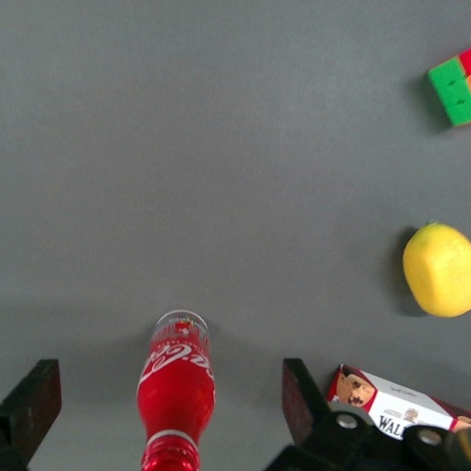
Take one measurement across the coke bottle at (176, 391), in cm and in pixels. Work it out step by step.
Physical span ≈ 4.9 cm
Endpoints: (137, 391), (215, 391)
Span in pixels = 215 − 137 = 78 px
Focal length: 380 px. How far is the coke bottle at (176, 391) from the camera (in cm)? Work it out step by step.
Depth = focal length × physical span / span in pixels = 380 × 4.9 / 78 = 23.9 cm
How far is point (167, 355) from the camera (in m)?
0.26
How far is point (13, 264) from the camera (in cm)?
34.4
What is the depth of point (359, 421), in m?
0.09
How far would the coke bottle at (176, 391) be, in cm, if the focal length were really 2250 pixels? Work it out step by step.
Depth = focal length × physical span / span in pixels = 2250 × 4.9 / 78 = 141.3 cm
